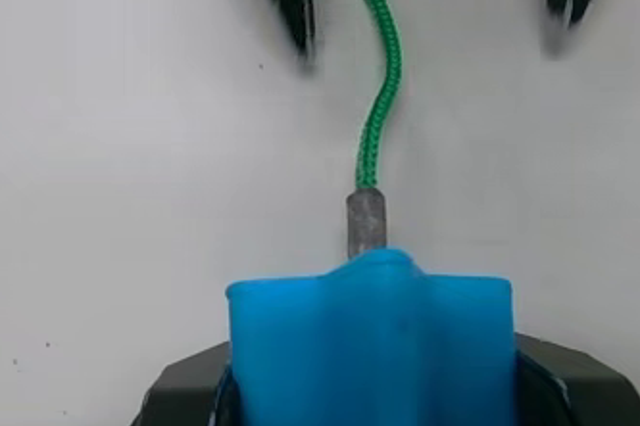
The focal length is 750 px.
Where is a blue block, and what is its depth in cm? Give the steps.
Position in the image: (373, 367)
Opposite edges: (243, 408), (514, 387)
Apparent span = √((514 − 243)² + (408 − 387)²) = 272 px
Physical span ≈ 3.0 cm
Distance from the camera = focal length × physical span ÷ apparent span = 750 × 3.0 ÷ 272 = 8.3 cm
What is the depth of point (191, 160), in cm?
10.9
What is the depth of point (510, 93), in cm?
11.2
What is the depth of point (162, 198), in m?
0.108
